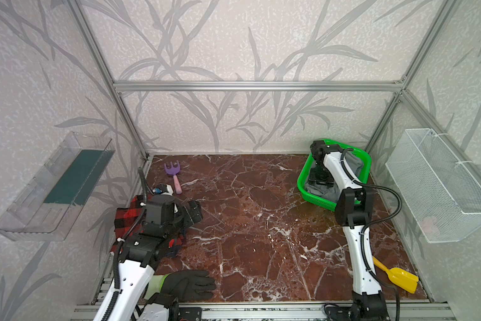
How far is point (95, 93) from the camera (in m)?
0.889
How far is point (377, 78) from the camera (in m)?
0.968
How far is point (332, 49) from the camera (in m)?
0.885
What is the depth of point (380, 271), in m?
0.859
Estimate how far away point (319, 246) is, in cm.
92.9
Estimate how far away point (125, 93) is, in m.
1.014
